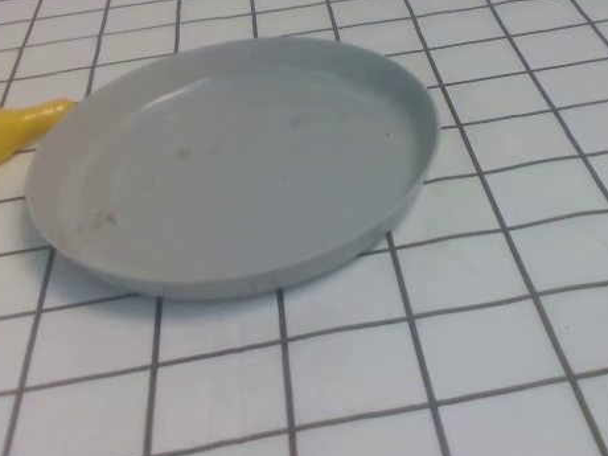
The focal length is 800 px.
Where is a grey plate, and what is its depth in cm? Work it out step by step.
Pixel: (228, 163)
Opposite edges: (28, 213), (438, 126)
Span in pixels = sqrt((438 - 28)^2 + (213 - 126)^2) = 419 px
Actual span ≈ 19.3 cm
Distance = focal length * actual span / span in pixels = 800 * 19.3 / 419 = 36.8 cm
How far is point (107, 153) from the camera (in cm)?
41.5
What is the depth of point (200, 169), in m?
0.401
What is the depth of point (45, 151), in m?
0.394
